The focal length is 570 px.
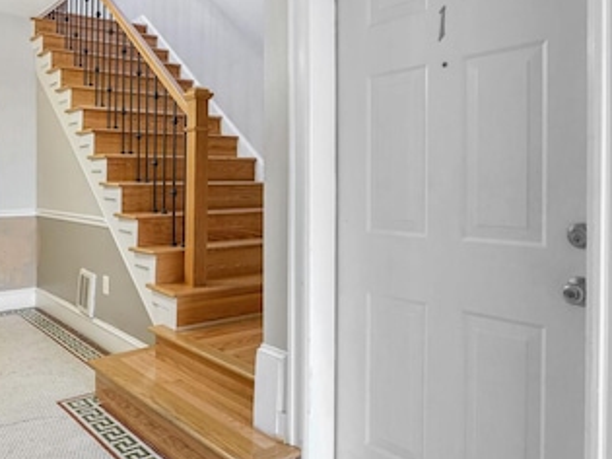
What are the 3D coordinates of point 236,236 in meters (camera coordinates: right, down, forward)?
(-0.45, 0.03, 3.52)

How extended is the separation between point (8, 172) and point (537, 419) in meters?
4.29

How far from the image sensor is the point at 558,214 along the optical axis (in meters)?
1.42

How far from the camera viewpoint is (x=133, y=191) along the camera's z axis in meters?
3.37

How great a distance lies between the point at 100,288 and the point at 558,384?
2918 millimetres

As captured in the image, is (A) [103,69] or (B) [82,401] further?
(A) [103,69]

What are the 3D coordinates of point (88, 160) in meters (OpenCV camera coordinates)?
(-1.51, -0.48, 3.72)

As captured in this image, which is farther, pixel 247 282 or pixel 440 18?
pixel 247 282

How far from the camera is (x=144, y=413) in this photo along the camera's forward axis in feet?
7.78

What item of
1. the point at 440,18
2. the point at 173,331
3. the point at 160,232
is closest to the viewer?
the point at 440,18

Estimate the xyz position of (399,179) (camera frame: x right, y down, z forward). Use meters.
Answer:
(0.27, -0.16, 1.76)

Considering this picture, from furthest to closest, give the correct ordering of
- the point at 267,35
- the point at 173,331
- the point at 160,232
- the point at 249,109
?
the point at 249,109 > the point at 160,232 > the point at 173,331 > the point at 267,35

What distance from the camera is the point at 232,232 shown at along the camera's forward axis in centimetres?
349

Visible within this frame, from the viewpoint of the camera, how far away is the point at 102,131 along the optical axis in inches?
146

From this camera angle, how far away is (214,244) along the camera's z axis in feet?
10.6

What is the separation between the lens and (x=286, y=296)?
6.45 feet

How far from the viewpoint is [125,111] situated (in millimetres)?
4047

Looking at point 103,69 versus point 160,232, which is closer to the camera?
point 160,232

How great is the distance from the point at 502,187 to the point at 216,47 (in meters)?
3.48

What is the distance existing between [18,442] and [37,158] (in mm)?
2889

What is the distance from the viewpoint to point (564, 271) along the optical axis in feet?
4.67

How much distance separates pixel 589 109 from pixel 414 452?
3.63 ft

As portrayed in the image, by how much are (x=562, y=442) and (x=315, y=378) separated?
74 cm
